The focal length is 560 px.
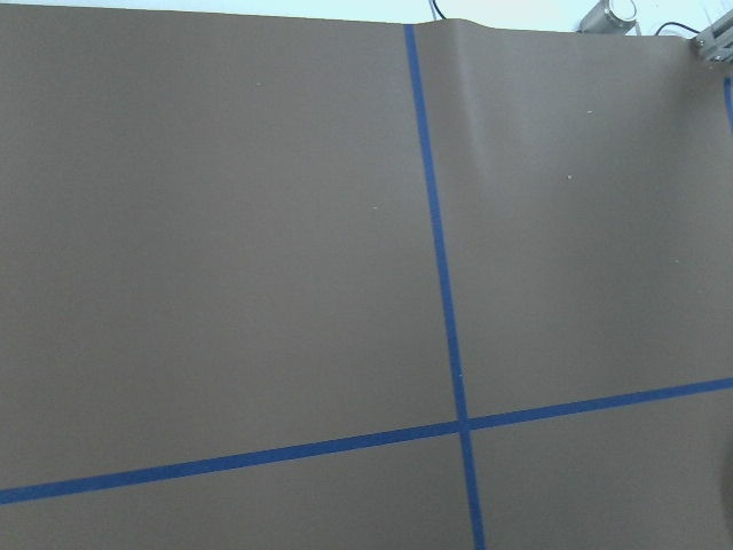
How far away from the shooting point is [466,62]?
55.0cm

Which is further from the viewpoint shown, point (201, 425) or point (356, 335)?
point (356, 335)

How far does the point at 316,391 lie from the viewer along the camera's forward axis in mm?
458

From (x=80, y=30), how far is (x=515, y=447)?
51.6 cm

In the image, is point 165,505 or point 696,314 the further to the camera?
point 696,314

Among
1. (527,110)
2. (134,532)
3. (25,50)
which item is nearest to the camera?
(134,532)

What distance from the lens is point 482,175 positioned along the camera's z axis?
1.773 feet

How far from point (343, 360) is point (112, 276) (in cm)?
19.2

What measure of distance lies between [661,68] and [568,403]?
40.4 cm

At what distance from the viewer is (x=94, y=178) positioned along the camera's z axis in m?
0.448

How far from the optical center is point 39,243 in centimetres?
42.7

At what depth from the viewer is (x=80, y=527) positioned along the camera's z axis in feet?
1.295

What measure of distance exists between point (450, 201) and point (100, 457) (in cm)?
35.4

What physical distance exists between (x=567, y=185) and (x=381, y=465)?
328 mm

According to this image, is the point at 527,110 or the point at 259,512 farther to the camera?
the point at 527,110

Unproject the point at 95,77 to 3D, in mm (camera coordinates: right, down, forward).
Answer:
(-265, -165, 463)

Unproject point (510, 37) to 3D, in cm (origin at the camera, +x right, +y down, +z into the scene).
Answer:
(9.9, -24.3, 57.2)

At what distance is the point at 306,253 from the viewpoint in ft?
1.578

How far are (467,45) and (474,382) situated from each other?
327 mm

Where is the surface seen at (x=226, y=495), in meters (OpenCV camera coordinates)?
(-0.142, 0.167, 0.423)

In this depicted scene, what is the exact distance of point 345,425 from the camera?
45.7 cm

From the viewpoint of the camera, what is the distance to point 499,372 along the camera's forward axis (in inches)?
19.81

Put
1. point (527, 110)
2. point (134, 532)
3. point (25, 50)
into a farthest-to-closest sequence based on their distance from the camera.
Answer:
1. point (527, 110)
2. point (25, 50)
3. point (134, 532)
